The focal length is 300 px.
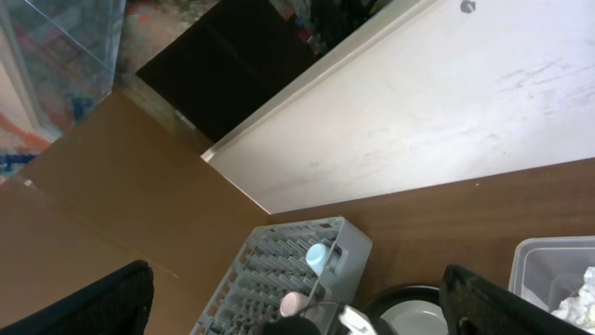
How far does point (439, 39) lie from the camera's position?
1.510ft

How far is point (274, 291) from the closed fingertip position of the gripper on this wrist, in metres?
0.818

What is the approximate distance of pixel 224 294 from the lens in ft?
3.205

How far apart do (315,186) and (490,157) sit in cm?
51.1

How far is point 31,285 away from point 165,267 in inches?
13.66

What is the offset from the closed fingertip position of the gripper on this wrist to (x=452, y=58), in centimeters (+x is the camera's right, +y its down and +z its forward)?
(24.8, -20.6, 37.8)

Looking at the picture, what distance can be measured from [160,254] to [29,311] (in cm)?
34.9

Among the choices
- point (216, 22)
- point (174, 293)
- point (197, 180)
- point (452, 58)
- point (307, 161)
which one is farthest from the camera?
point (216, 22)

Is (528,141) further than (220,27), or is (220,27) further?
(220,27)

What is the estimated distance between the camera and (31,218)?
33.94 inches

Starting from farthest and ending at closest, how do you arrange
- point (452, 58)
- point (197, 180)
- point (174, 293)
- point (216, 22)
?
point (216, 22) → point (197, 180) → point (174, 293) → point (452, 58)

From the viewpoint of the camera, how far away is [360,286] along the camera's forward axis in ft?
2.224

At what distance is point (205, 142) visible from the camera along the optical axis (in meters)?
1.244

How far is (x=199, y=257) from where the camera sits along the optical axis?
1.093m

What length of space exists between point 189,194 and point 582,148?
3.577 ft

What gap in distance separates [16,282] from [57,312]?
1.067 metres

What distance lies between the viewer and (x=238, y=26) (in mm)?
1429

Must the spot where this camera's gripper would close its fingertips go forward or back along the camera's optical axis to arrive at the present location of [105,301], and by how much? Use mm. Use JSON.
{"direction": "back", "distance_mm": 23}

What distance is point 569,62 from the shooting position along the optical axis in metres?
0.407

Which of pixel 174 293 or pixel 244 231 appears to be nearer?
pixel 174 293

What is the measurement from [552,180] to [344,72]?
1.343ft

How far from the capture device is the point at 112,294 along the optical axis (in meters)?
0.074

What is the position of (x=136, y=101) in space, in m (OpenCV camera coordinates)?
(-0.591, -0.242, 1.117)

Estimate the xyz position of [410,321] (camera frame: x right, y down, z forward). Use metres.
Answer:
(0.202, 0.270, 0.524)

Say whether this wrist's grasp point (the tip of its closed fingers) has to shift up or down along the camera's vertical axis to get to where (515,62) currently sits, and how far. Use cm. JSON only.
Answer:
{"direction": "up", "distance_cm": 18.7}

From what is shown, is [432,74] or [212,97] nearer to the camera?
[432,74]

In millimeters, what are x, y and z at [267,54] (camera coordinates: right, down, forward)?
(-136, -554, 1486)
